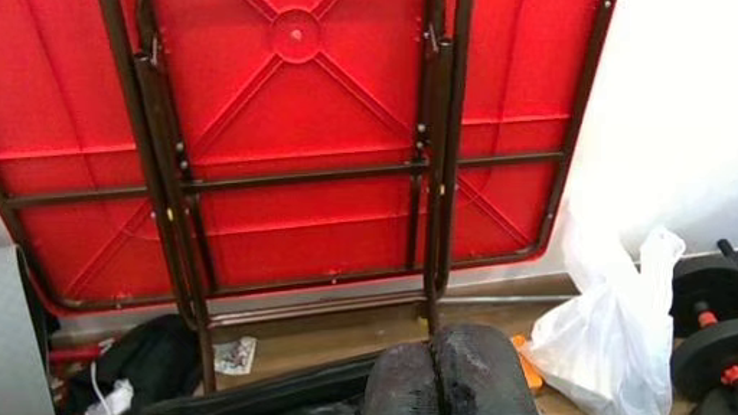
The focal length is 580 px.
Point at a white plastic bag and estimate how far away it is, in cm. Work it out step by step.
Position in the image: (601, 347)
Endpoints: (545, 314), (672, 336)
Apparent size = sqrt((672 - 545)^2 + (336 - 314)^2) = 129 px
Actual size ≈ 21.4 cm
Depth = focal length * actual size / apparent size = 580 * 21.4 / 129 = 96.2 cm
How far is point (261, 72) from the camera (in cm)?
75.6
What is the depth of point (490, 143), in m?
0.921
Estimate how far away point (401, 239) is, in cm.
99.8
